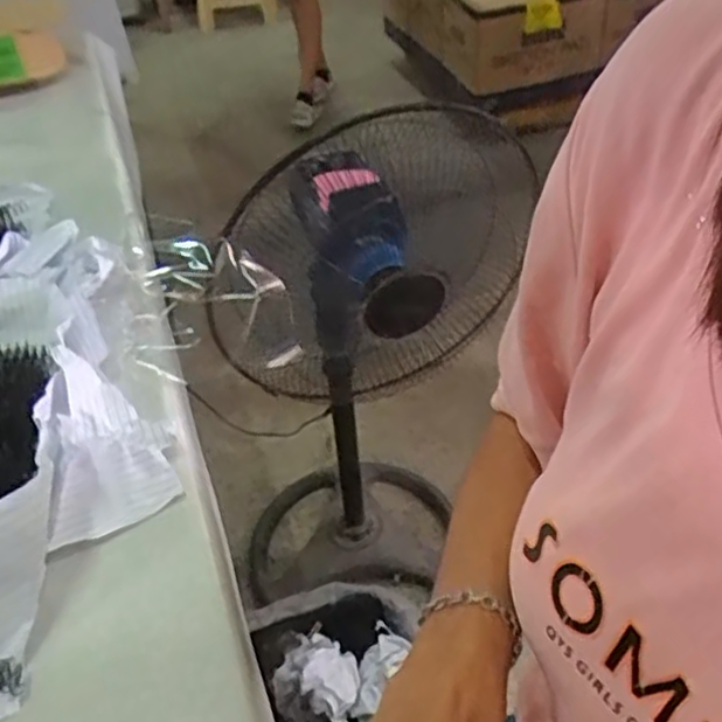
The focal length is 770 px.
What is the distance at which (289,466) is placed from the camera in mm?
1595

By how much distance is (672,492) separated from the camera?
0.24 m

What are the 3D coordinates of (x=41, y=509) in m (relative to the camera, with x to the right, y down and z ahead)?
(-0.170, 0.079, 0.408)

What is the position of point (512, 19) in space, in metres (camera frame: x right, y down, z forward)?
(0.407, -0.920, 2.068)

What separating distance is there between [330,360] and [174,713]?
0.67 meters

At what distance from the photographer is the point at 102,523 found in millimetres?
463

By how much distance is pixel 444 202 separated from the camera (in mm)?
895

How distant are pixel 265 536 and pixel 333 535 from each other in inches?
6.29

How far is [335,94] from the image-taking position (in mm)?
2406

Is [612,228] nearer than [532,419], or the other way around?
[612,228]

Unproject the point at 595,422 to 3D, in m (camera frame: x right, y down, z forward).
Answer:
(0.089, 0.023, 0.291)

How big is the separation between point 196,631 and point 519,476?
0.19 m

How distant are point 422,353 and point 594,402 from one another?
0.72m

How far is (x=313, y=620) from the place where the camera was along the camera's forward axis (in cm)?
93.6

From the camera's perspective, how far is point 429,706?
289 millimetres

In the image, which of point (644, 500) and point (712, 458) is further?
point (644, 500)

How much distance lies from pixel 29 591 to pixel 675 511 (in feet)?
1.07

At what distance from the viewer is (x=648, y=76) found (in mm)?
261

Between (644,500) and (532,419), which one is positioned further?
(532,419)

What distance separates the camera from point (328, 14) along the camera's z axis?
7.469 ft

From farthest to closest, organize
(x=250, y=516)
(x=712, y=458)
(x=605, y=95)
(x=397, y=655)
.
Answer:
(x=250, y=516) → (x=397, y=655) → (x=605, y=95) → (x=712, y=458)

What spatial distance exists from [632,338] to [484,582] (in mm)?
139

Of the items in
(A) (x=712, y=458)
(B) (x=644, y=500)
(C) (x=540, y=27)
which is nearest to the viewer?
(A) (x=712, y=458)
